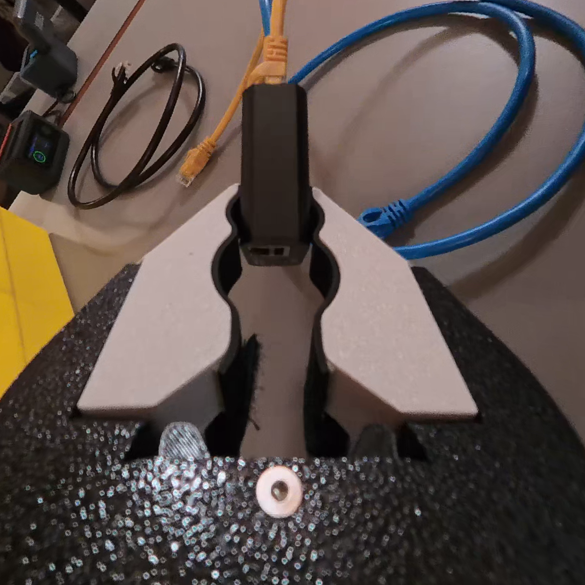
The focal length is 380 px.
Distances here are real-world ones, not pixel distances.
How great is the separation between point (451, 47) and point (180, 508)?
23.7cm

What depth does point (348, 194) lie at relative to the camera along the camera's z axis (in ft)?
0.667

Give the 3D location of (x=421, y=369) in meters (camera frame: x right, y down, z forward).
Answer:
(0.023, 0.013, 0.075)

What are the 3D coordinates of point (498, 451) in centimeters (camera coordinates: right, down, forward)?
(3.1, 2.3, 6.5)

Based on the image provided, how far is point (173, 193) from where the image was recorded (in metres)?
0.282

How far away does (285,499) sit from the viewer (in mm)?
59

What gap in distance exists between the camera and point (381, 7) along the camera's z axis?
0.225 meters

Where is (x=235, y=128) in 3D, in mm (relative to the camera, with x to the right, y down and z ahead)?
(-43, -124, 264)

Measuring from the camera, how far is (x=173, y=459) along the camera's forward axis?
0.195ft

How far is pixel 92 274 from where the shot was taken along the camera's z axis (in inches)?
12.01

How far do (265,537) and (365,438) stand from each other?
21 mm

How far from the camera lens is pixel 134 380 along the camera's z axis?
0.070 m

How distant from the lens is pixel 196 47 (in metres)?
0.325

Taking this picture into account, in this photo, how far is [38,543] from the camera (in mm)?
49
